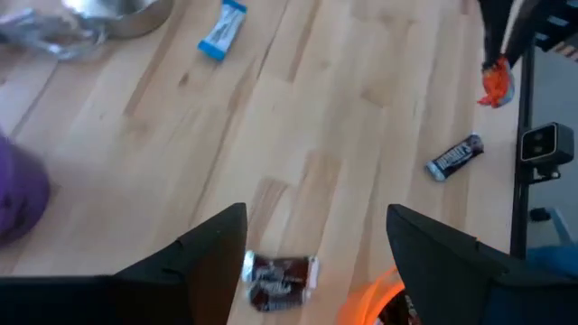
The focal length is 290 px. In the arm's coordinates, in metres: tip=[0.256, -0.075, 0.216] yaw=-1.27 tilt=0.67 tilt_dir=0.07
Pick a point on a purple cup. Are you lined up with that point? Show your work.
Purple cup: pixel (24, 188)
Spot straight below the gripper: (265, 241)
Offset right in the picture: about -0.223 m
Offset up in the picture: about 0.044 m
Picture right, in the arm's axes = (cos(yaw), sin(yaw)) = (cos(-1.27), sin(-1.27)) = (0.296, -0.955)
Picture up, in the arm's axes = (-sin(yaw), cos(yaw)) = (0.955, 0.296)
Move = offset right * picture right + offset up * picture up = -0.223 * (0.296, -0.955) + 0.044 * (0.955, 0.296) = (-0.024, 0.226) m
Goal = tip + move = (0.256, -0.075) + (-0.024, 0.226) = (0.232, 0.151) m
Distance to move = sqrt((-0.024)^2 + 0.226^2) = 0.227 m
Lined up (within 0.02 m)? 0.227 >= 0.02, so no
